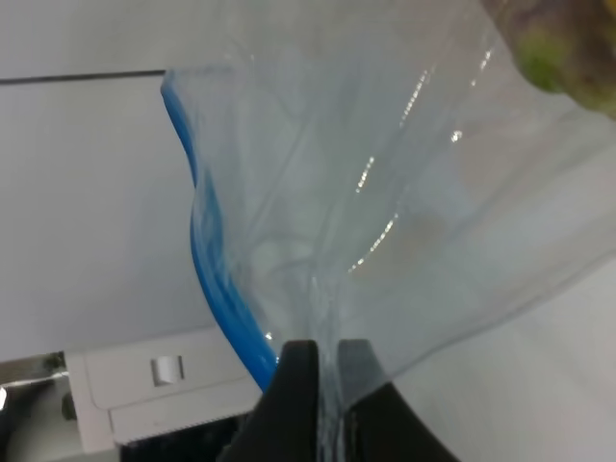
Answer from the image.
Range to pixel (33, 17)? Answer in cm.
57.1 centimeters

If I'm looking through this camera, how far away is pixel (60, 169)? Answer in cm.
68.1 centimeters

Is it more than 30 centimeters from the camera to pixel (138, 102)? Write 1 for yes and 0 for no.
1

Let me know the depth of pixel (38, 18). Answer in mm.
572 millimeters

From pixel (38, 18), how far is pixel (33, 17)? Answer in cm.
0.4 centimeters

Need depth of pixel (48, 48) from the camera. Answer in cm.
59.8 centimeters

